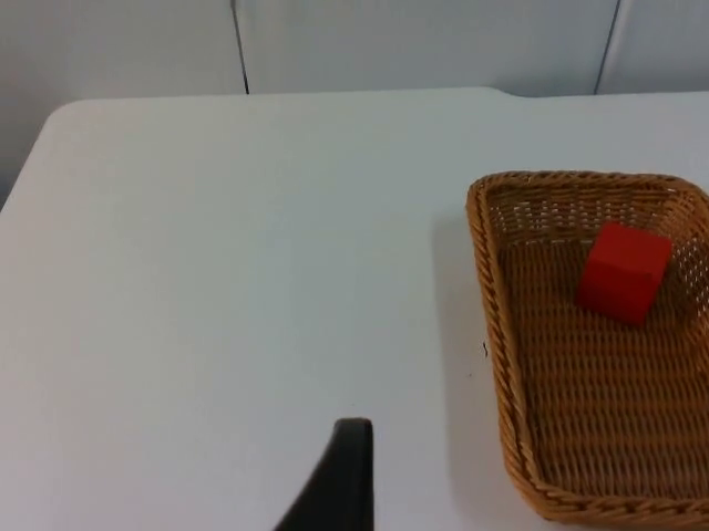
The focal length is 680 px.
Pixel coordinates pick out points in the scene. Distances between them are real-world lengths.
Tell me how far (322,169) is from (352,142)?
0.056 metres

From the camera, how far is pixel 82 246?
596 mm

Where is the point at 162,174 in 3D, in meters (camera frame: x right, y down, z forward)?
(-0.193, -0.102, 0.670)

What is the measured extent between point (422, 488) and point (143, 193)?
0.390 meters

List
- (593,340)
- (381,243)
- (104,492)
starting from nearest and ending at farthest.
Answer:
(104,492) → (593,340) → (381,243)

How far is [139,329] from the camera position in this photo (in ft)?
1.735

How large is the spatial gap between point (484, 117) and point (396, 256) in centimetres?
24.0

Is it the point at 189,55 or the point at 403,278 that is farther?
the point at 189,55

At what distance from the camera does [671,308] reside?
52.7 centimetres

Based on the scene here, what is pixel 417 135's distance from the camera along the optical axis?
714mm

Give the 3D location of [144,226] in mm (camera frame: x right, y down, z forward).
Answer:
(-193, -47, 615)

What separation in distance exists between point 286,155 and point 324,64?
13.0cm

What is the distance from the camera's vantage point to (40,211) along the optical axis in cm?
63.0

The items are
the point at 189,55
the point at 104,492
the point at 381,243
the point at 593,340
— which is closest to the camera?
the point at 104,492

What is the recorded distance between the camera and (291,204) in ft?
2.088

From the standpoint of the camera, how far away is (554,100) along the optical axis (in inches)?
29.85

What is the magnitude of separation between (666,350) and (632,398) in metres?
0.056

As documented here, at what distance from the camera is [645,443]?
1.464 ft

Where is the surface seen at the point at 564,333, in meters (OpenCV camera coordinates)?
(0.154, 0.042, 0.510)

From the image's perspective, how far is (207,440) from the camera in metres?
0.460

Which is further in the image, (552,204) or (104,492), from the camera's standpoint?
(552,204)
